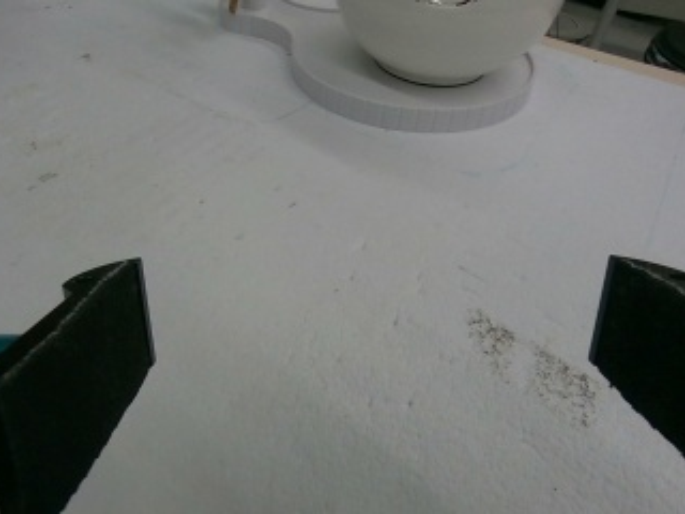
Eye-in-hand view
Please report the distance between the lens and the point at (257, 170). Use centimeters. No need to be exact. Roughly 24 centimeters.
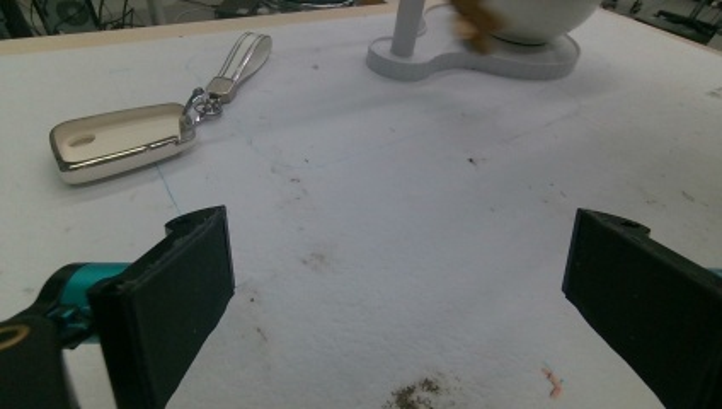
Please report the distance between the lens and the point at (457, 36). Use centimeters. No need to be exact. Roughly 37 centimeters.
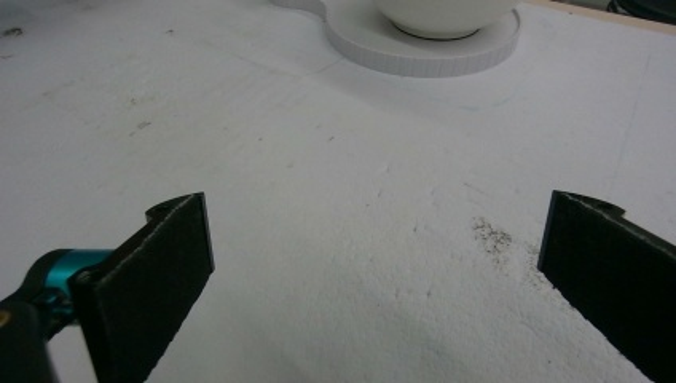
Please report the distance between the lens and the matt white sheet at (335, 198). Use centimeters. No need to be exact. Roughly 18 centimeters.
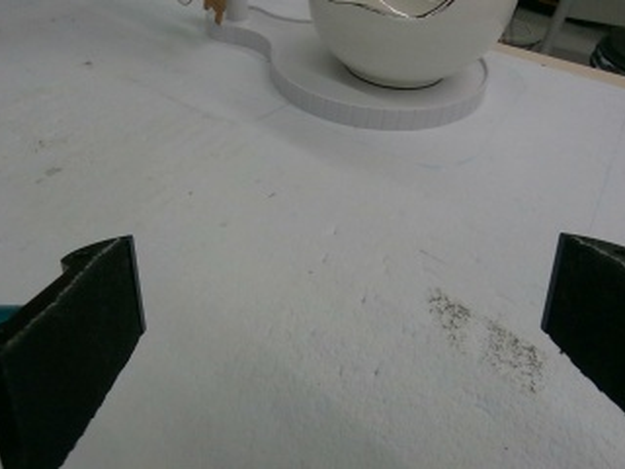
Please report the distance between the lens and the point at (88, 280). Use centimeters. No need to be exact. Roughly 7 centimeters.
